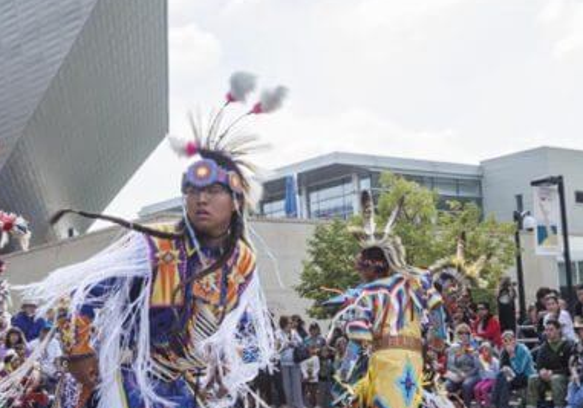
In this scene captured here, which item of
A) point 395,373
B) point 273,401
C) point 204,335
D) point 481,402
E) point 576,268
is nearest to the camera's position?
point 204,335

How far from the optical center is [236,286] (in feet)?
13.6

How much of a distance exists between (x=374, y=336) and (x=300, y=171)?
182 feet

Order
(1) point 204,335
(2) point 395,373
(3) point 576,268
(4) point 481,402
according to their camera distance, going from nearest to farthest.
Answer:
(1) point 204,335 → (2) point 395,373 → (4) point 481,402 → (3) point 576,268

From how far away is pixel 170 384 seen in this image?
13.2 feet

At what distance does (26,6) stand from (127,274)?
3482cm

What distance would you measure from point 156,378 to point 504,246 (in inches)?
1520

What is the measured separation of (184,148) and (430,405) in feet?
18.0

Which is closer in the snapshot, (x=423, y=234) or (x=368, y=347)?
(x=368, y=347)

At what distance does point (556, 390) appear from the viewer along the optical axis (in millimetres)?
14597

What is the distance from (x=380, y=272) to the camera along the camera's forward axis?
301 inches

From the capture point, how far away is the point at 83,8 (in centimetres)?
3573

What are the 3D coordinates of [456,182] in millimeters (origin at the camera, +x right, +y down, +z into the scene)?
(10406, -1333, 67963)

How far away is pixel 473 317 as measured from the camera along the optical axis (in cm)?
1793

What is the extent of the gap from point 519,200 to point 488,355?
5014 cm

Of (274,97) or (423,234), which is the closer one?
(274,97)

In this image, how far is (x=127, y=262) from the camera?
400cm

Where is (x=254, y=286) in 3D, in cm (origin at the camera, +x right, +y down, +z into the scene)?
(-15, 33, 427)

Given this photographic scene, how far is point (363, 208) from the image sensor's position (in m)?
7.87

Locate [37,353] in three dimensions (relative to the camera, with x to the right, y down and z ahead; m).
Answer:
(-0.99, 0.59, 4.10)

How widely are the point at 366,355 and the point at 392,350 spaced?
0.71 m

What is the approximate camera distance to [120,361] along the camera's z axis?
394 cm

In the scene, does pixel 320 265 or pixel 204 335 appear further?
pixel 320 265
